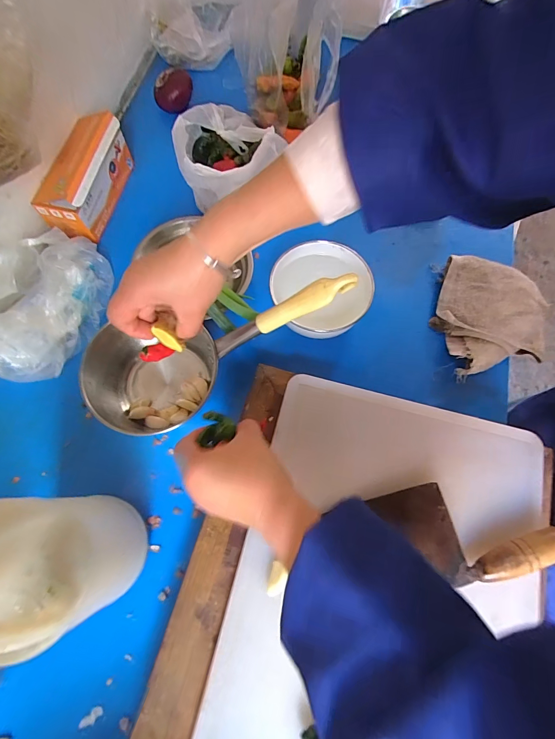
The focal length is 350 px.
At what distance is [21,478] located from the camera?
44.9 cm

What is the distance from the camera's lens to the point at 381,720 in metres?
0.181

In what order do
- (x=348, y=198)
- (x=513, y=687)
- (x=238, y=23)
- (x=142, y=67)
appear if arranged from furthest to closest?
(x=142, y=67), (x=238, y=23), (x=348, y=198), (x=513, y=687)

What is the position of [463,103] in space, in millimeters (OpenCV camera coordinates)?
(113, -162, 214)

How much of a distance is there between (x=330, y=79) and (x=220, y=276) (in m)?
0.515

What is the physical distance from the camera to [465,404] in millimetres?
504

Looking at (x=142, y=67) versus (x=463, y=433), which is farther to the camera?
(x=142, y=67)

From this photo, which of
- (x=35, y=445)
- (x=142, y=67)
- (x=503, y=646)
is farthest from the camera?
(x=142, y=67)

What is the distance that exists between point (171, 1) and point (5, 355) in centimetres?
66.8

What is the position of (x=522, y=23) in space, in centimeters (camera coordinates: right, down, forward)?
(13.1, -18.5, 18.8)

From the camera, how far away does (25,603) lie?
26.4 centimetres

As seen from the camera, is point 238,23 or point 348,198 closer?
point 348,198

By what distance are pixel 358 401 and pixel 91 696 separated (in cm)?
44.7

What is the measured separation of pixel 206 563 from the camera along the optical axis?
39.0 cm

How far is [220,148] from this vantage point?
0.588m

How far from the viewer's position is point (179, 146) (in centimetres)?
51.3

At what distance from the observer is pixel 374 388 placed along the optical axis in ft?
1.678

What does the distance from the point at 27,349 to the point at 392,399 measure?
476 mm

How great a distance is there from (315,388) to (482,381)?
0.259m

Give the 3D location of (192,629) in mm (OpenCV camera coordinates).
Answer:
(-89, 273, 368)

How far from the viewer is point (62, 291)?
19.27 inches

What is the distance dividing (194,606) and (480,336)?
1.622 feet

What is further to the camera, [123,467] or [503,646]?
[123,467]
